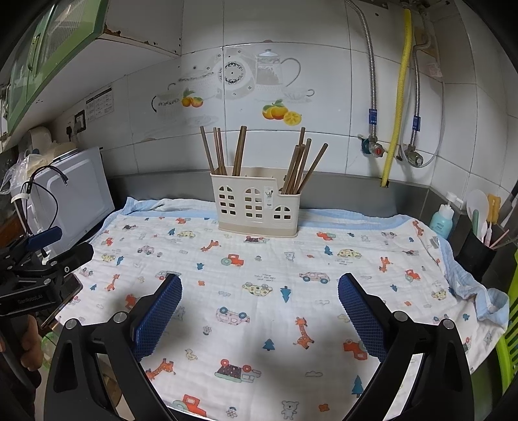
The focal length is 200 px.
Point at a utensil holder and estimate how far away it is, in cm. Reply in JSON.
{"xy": [256, 202], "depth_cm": 42.2}
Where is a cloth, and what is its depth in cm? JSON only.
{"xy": [259, 291], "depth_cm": 32.4}
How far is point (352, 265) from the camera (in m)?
0.365
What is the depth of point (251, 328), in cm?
26.3
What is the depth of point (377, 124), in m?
0.421
